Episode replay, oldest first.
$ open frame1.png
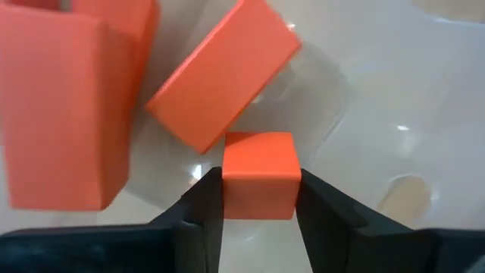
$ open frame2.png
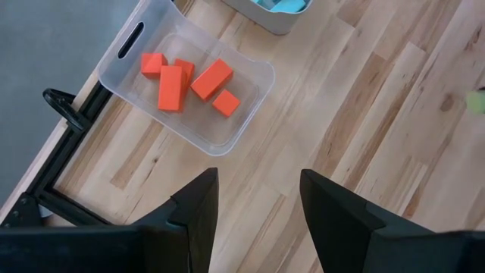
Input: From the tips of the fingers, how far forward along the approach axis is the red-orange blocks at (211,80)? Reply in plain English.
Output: Ignoring sideways offset, the red-orange blocks at (211,80) are ahead of the fingertips along the gripper's axis by 26.6 cm.
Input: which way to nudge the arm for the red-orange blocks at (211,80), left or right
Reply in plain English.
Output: In this image, the red-orange blocks at (211,80) sit on the gripper's left.
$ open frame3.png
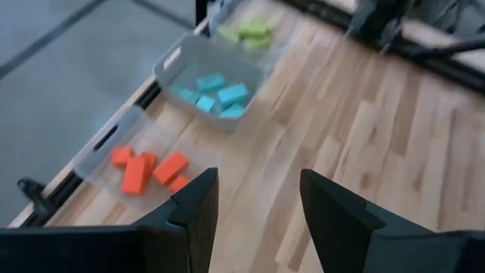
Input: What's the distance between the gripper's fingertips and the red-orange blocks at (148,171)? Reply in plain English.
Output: The separation between the fingertips and the red-orange blocks at (148,171) measures 38.1 cm.
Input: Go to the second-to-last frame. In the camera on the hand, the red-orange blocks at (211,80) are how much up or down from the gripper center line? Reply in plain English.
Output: In the gripper's frame, the red-orange blocks at (211,80) sits relative to its pointing line, up or down, at 1.4 cm up.
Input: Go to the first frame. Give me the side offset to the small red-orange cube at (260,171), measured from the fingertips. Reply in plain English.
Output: Measured left/right from the fingertips, the small red-orange cube at (260,171) sits 0.4 cm to the left.
